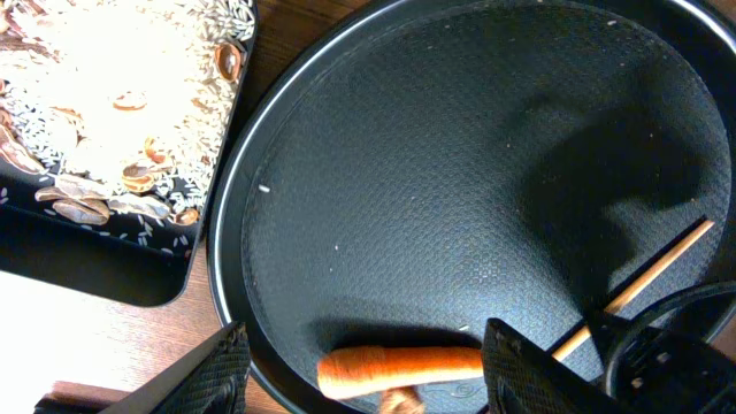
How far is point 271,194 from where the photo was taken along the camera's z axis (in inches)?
9.06

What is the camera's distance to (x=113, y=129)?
20.2 cm

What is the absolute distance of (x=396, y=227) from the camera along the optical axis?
245 millimetres

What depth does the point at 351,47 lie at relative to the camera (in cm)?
19.4

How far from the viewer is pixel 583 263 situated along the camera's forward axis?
26.5 centimetres

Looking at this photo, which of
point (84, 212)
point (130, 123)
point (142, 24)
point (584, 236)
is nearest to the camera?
point (142, 24)

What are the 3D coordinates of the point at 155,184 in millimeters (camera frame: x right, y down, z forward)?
(-127, -14, 221)

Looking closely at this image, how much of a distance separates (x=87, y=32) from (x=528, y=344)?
9.04 inches

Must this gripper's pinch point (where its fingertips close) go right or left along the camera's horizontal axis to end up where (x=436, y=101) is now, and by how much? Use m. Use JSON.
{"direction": "right", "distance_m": 0.040}

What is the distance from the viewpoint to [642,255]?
0.867 feet

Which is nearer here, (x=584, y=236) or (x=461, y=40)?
(x=461, y=40)

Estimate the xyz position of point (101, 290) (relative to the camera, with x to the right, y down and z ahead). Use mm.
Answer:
(-151, 47, 209)

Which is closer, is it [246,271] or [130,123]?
[130,123]

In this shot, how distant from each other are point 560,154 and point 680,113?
0.241ft

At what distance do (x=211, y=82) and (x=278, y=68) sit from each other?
36mm

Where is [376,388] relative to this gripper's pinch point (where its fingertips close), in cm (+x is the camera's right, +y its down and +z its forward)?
(0.7, 10.0, 18.1)

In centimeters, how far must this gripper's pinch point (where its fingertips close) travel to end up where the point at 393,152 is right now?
14.5

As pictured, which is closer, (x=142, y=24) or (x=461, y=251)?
(x=142, y=24)

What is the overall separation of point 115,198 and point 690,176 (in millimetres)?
362

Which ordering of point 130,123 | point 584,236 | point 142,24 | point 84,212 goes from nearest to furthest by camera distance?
1. point 142,24
2. point 130,123
3. point 84,212
4. point 584,236

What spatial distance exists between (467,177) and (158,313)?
235 mm

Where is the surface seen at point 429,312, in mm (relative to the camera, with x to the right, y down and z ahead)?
(45, 77, 275)

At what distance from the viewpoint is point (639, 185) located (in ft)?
0.792

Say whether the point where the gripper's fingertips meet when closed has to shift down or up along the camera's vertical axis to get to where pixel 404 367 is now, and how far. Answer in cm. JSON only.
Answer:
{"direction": "down", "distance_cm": 8.5}

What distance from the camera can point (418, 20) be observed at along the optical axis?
19.3cm

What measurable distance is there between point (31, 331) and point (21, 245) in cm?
9.8

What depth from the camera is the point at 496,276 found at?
0.870 feet
